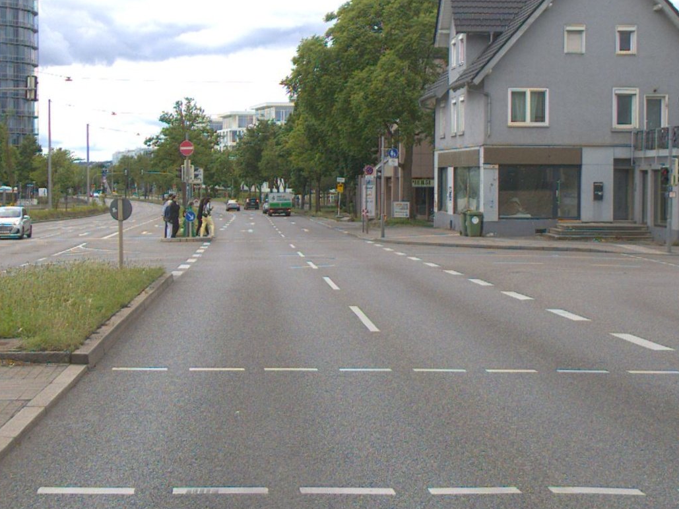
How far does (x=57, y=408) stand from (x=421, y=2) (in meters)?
55.1

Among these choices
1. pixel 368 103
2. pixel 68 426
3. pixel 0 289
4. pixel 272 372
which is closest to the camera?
pixel 68 426

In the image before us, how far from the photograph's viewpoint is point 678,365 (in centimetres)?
1079

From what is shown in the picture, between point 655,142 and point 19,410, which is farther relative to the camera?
point 655,142

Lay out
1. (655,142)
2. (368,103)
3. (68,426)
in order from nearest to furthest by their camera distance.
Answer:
(68,426) < (655,142) < (368,103)

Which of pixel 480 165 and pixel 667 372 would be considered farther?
pixel 480 165

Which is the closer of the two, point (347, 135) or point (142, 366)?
point (142, 366)

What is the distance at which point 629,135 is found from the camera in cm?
4457

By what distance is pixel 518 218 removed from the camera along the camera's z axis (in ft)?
146

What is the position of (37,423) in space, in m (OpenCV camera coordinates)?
(-2.05, 1.10, 7.19)

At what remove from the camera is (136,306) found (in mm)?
13846

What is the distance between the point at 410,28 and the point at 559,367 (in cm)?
5126

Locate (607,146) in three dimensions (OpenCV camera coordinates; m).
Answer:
(11.03, -4.26, 44.40)

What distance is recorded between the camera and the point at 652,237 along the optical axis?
4305 centimetres

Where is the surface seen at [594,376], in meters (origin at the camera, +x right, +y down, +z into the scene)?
(2.32, 1.06, 9.90)

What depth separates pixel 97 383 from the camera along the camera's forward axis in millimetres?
9039

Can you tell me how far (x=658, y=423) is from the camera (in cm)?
784

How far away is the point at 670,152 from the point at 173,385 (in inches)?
1251

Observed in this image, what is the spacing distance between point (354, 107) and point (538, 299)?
41.9 metres

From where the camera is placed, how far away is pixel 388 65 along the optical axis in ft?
192

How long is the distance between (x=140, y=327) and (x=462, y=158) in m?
36.8

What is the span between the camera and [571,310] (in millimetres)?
16038

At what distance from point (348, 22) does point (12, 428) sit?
56.3 meters
